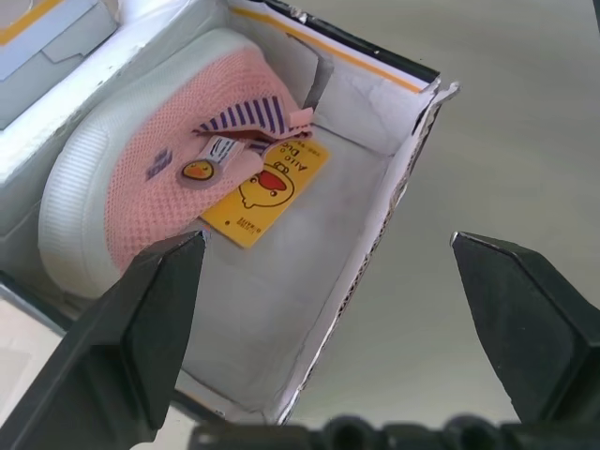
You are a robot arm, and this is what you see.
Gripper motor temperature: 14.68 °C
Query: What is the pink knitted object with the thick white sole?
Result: It is a small shoe.
Query: Estimate how far the spot at pixel (248, 102) lies from the spot at pixel (182, 262) in the physical scene. In cm, please. Answer in a sentence.
Result: The spot at pixel (182, 262) and the spot at pixel (248, 102) sit about 14.3cm from each other.
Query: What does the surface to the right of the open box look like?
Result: It is a plain, smooth, greyish surface.
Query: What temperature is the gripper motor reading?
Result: The gripper motor is reading 14.68 °C.
Query: What's the depth to the spot at pixel (349, 214), in cm? Answer in a sentence.
Result: Along the camera's viewing axis, the spot at pixel (349, 214) is 21.8cm out.
Query: From where this photo was taken, how far away is the yellow duck tag located at (267, 187), in cm? Answer in a sentence.
Result: Measured from the camera, the yellow duck tag located at (267, 187) is 21.2cm away.
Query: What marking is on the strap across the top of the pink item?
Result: It has a row of dark purple stripes.
